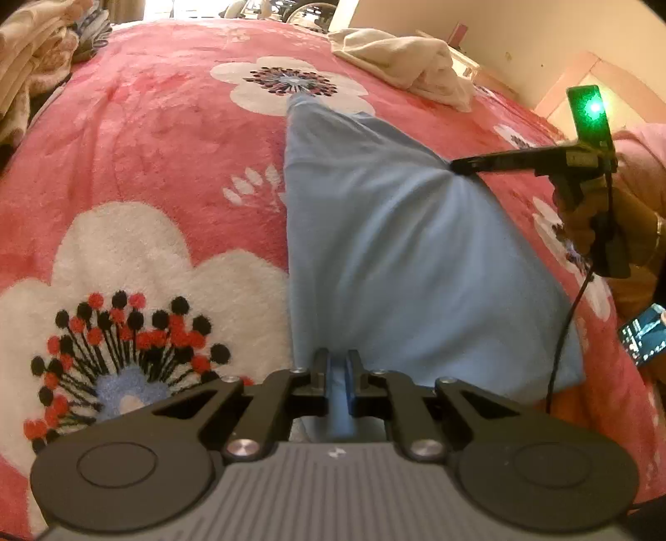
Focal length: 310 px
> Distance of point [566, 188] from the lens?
Looks like 8.2 inches.
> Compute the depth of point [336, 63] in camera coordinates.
Close to 18.5 inches.
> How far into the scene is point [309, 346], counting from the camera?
Approximately 6.1 inches.
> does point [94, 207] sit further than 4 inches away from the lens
yes
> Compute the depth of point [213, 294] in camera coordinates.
6.2 inches from the camera.
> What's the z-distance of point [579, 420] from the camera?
About 7.6 inches from the camera.
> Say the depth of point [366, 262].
Roughly 7.2 inches.
